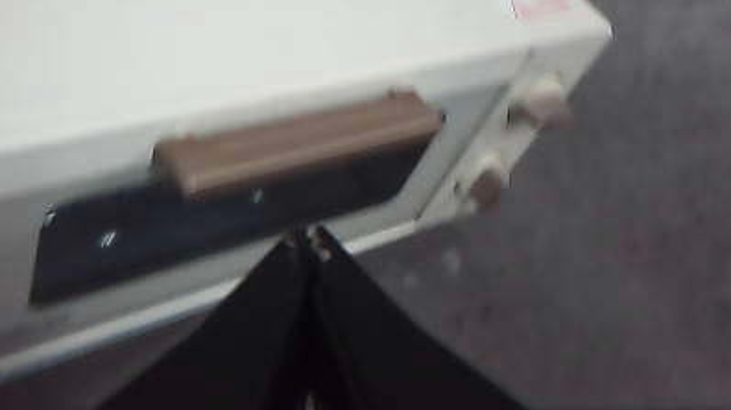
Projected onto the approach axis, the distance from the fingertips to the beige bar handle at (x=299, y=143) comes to 22.2 centimeters.
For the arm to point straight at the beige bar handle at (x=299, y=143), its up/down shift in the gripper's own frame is 7.7 centimeters down.
